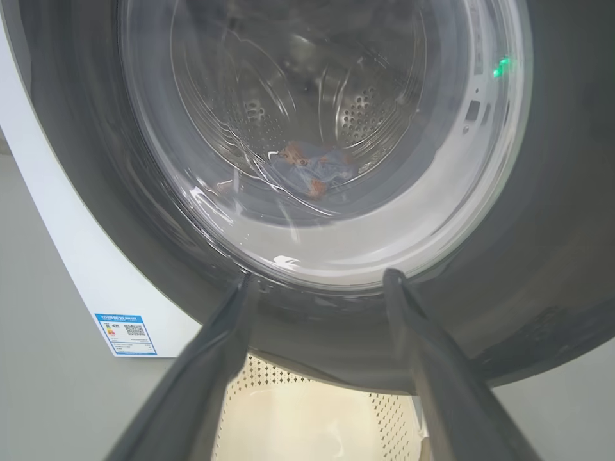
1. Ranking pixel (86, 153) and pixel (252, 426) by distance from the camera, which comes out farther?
pixel (252, 426)
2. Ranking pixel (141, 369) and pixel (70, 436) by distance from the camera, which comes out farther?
pixel (141, 369)
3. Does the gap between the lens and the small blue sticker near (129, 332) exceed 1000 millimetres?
No
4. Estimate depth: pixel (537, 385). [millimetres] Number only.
545
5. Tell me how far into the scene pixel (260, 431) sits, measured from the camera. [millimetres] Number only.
484
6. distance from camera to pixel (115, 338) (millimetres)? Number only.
505
